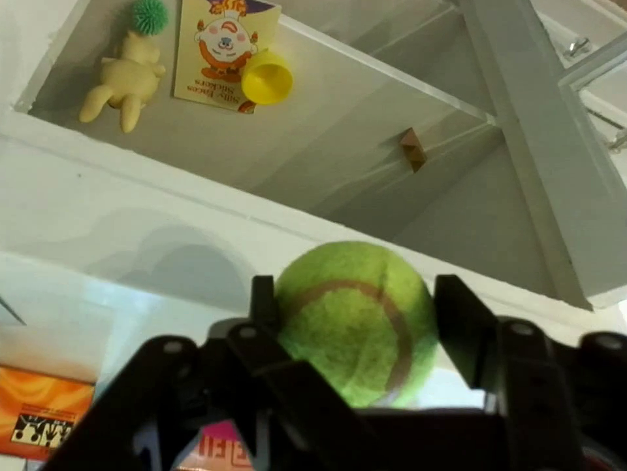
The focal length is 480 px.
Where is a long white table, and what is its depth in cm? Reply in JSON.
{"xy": [46, 203], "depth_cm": 22.7}
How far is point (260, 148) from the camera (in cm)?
66.8
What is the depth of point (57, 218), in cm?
22.4
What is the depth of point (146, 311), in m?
0.240
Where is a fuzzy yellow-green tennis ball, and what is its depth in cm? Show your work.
Location: (356, 320)
Edge pixels: (292, 261), (428, 375)
Size in pixels = sqrt((428 - 292)^2 + (375 - 261)^2) = 177 px
True size: about 5.7 cm
Depth = focal length * true size / size in pixels = 480 * 5.7 / 177 = 15.5 cm
